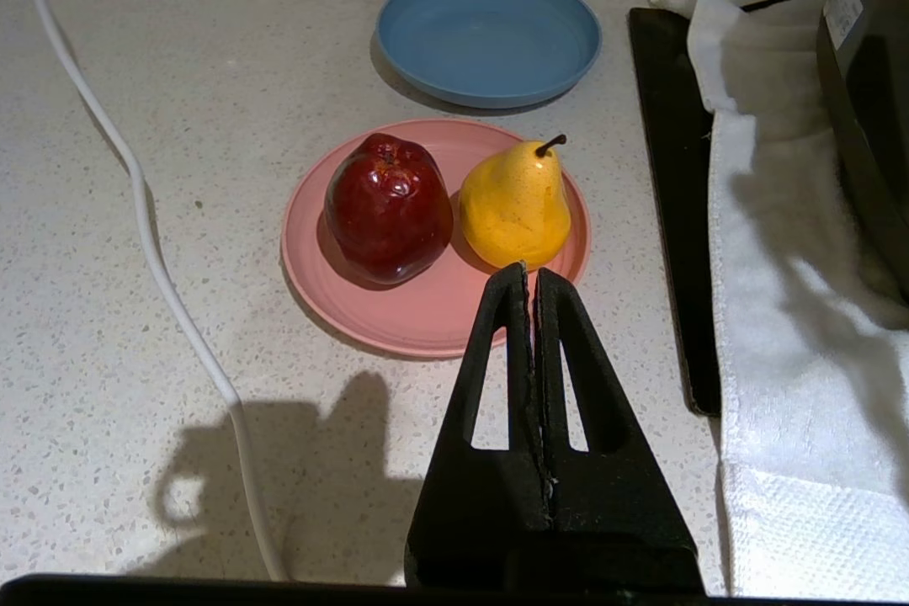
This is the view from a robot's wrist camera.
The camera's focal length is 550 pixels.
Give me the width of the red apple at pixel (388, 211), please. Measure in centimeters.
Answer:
6.7
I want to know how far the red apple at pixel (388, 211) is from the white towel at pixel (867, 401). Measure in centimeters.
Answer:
28.8
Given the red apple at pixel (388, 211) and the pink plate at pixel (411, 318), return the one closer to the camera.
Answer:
red apple
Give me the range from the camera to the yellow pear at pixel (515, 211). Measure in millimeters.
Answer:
303
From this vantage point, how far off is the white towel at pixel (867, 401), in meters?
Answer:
0.306
